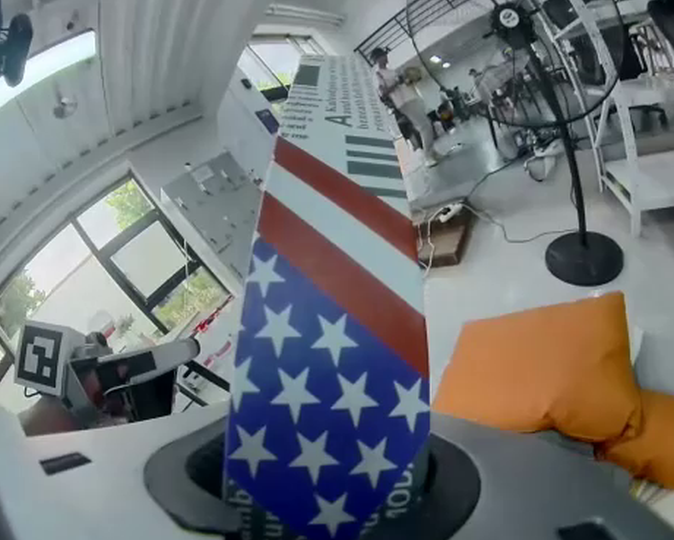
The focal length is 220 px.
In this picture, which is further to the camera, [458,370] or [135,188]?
[135,188]

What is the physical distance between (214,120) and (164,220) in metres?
1.595

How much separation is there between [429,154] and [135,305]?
4.220 m

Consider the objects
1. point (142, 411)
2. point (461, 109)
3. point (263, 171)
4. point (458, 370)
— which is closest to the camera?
point (142, 411)

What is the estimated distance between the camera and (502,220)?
57.49 inches

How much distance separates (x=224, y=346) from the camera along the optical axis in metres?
1.955

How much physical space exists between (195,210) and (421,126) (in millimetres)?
2887

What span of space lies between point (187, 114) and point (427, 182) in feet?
10.169

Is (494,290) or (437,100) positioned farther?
(437,100)

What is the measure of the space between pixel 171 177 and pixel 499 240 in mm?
3303

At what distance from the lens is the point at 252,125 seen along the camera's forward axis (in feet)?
9.720

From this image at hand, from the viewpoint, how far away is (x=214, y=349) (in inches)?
74.22

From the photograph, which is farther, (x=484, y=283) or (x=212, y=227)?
(x=212, y=227)

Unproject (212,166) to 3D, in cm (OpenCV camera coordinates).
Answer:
(-135.0, -118.5, 212.8)

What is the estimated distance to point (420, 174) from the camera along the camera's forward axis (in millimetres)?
2723

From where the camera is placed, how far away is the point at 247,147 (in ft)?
8.471

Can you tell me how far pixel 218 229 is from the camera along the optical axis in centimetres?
210.0

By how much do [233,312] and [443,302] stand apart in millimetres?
2035

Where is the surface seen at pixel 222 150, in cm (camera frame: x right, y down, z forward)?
(-152.6, -168.8, 262.9)

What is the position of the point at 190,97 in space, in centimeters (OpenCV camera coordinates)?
(-183.0, -232.4, 213.8)

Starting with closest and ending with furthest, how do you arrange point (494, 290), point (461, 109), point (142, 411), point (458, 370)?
point (142, 411) → point (458, 370) → point (494, 290) → point (461, 109)

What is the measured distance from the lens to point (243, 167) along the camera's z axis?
2.434 meters

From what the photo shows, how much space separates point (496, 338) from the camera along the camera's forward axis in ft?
1.838
